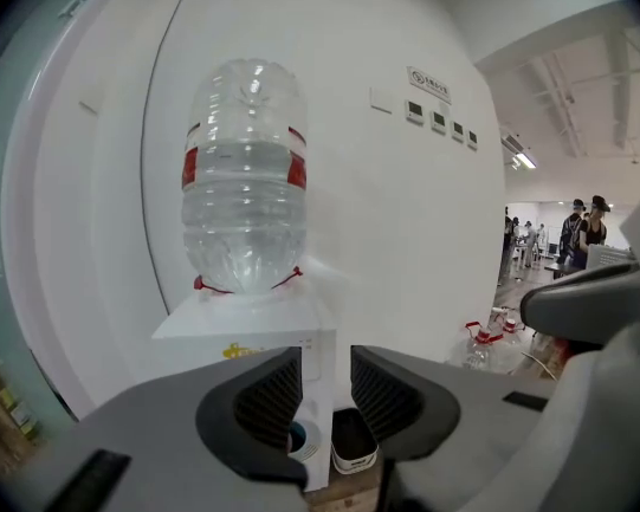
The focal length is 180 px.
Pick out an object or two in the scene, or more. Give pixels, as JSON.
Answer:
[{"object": "cup", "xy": [302, 439]}]

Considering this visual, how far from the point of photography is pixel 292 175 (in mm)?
311

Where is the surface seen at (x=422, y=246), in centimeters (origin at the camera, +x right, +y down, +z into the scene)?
(42.7, -4.0, 67.6)

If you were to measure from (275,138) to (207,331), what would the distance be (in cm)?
34.1

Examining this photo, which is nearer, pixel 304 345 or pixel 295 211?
pixel 304 345

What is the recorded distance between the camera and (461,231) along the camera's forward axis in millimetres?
728

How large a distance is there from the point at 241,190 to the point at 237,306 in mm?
212

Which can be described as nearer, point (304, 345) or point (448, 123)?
point (304, 345)

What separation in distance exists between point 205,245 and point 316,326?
233 millimetres

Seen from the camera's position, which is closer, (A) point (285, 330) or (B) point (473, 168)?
(A) point (285, 330)

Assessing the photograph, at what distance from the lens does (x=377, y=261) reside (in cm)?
63.3

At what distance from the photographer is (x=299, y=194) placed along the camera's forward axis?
13.41 inches

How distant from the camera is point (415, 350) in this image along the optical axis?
30.40 inches

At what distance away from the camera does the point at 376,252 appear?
24.67 inches

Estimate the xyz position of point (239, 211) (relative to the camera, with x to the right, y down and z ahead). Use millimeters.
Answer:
(-131, -73, 273)

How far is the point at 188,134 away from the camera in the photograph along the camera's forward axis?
0.241 metres

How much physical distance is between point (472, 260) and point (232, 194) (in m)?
1.103

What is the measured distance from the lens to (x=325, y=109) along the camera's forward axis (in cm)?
49.9
